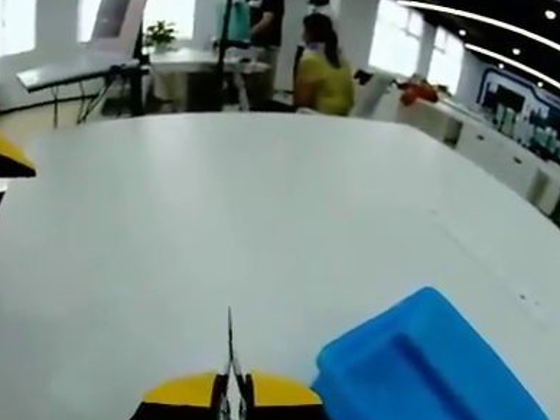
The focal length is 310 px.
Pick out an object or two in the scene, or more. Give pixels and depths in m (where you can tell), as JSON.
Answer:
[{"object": "tweezers", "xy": [233, 364]}, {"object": "blue container", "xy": [436, 413], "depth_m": 0.165}]

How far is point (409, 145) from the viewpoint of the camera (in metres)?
0.778

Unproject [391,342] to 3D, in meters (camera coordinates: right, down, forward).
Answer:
(0.091, 0.101, 0.213)

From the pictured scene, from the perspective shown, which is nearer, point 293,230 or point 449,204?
point 293,230

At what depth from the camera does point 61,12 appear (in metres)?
2.644

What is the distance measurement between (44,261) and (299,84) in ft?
5.613

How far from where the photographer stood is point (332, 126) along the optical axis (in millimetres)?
755

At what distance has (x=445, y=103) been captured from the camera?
11.308 feet

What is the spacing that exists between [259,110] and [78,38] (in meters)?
3.071

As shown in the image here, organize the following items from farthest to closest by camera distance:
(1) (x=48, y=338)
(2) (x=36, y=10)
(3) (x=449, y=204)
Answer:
(2) (x=36, y=10), (3) (x=449, y=204), (1) (x=48, y=338)

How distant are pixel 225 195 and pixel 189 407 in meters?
0.308

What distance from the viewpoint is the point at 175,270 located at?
0.245 meters

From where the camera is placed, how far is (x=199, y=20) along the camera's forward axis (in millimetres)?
3479

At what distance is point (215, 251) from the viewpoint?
0.277 metres

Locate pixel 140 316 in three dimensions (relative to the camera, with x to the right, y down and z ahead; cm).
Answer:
(-10.0, 7.9, 19.8)

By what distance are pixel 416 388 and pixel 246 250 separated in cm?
19.6

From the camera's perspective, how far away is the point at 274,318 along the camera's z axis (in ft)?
0.740

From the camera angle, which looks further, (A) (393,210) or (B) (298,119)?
(B) (298,119)
